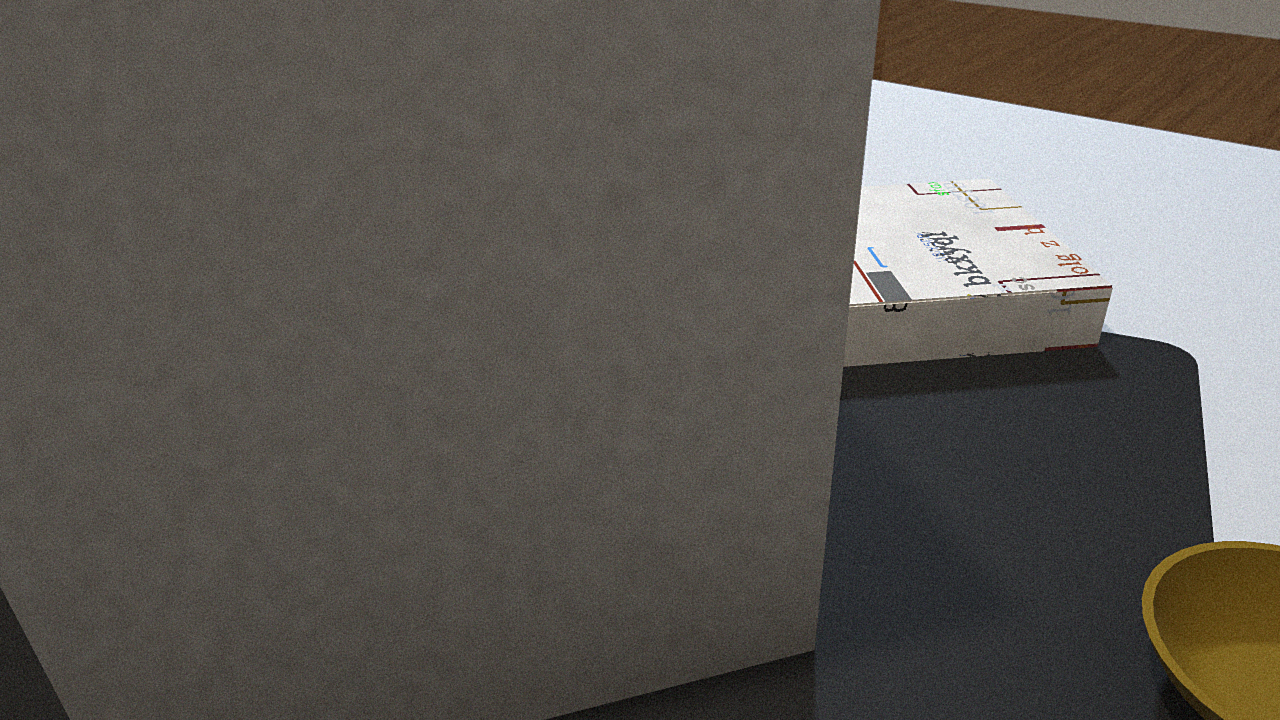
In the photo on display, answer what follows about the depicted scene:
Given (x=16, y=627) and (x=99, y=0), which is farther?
(x=16, y=627)

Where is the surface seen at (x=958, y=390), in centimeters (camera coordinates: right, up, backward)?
(14.1, -1.3, -42.0)

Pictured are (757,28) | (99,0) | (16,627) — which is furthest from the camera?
(16,627)

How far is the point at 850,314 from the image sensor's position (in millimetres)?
424

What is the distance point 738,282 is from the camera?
22.1 centimetres

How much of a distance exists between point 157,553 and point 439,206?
104 mm

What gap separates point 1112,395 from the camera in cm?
41.3

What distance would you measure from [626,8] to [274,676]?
183 millimetres

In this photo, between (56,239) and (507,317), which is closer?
(56,239)

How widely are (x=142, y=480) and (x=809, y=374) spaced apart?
0.512ft

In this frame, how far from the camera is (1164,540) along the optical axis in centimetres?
33.6

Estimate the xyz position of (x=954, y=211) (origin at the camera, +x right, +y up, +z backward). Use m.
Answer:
(0.168, 0.079, -0.507)

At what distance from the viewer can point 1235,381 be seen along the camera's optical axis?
0.423 meters

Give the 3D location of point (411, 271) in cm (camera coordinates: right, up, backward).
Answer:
(-4.7, 1.8, -19.7)

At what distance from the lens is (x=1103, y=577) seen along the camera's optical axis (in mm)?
322

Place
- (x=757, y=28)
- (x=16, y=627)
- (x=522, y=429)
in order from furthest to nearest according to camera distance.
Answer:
(x=16, y=627), (x=522, y=429), (x=757, y=28)

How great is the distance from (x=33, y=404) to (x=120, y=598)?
0.177ft

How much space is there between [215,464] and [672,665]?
145 mm

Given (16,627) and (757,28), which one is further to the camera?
(16,627)

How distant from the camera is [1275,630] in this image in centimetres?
29.3

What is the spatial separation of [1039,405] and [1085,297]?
0.062m

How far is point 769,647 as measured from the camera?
0.291 m

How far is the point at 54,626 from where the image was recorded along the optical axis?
0.216 m
